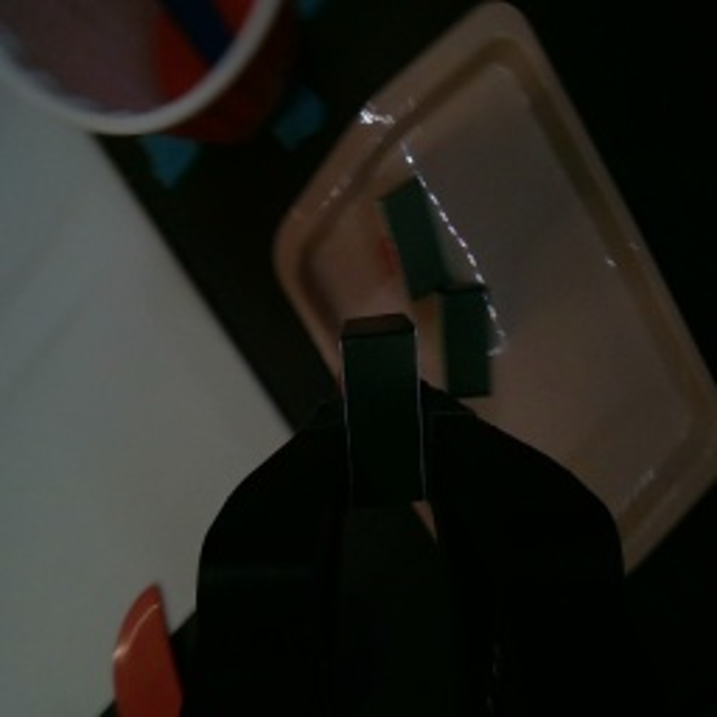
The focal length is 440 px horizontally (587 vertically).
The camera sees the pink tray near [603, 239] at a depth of 21.7 cm.
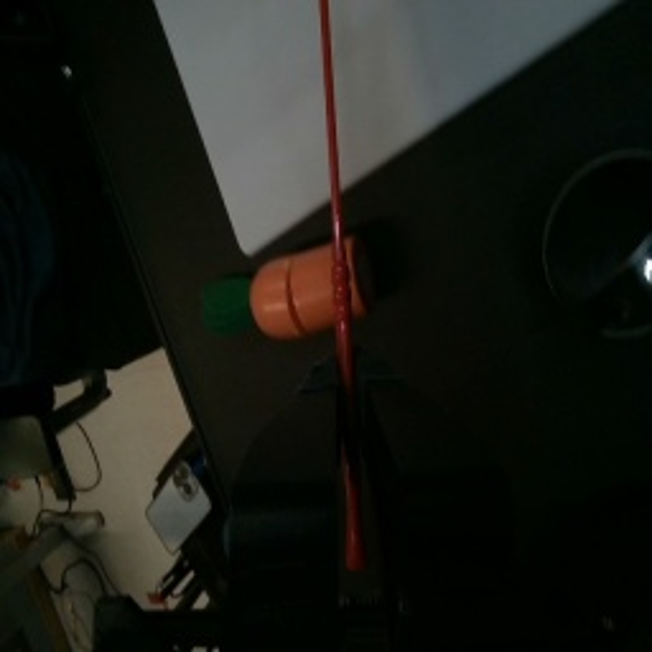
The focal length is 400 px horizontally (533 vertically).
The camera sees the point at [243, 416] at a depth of 31.4 cm.
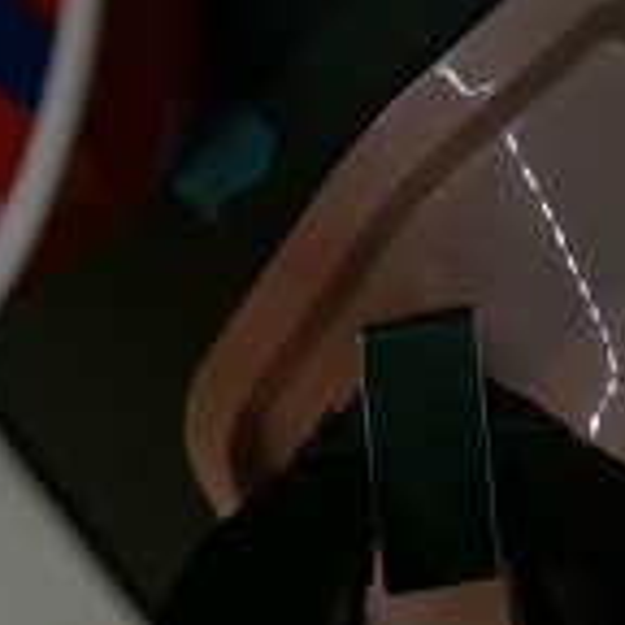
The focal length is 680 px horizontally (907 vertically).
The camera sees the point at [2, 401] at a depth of 19.2 cm.
